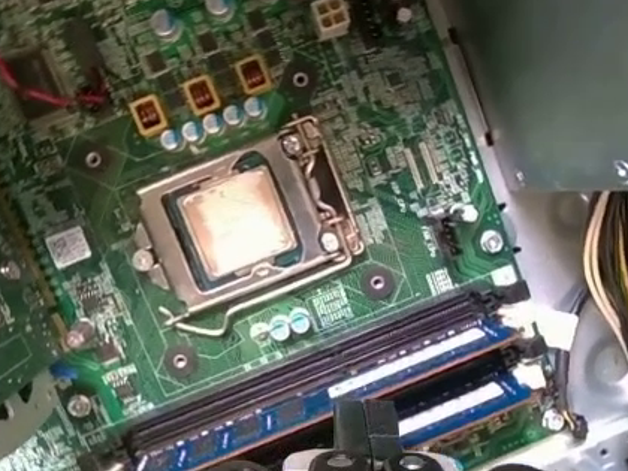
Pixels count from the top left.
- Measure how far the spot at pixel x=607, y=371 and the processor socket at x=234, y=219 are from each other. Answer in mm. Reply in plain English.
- About 158 mm.
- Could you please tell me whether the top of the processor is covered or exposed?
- The top of the processor is exposed.
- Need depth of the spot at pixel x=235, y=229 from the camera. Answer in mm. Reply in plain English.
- Approximately 200 mm.
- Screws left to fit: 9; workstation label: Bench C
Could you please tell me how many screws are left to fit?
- 9 screws
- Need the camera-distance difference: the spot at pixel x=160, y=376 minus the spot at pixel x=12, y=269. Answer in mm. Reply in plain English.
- The gap is 29 mm.
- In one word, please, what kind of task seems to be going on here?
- Maintenance
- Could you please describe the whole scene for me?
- The photo looks down on a green circuit board with a silver processor held in a metal frame. Blue memory modules sit in dark slots near the bottom, and a bundle of wires runs along the right side. Part of a black and grey gripper is visible at the bottom edge.
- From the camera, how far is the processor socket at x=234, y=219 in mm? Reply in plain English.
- Its depth is about 200 mm.
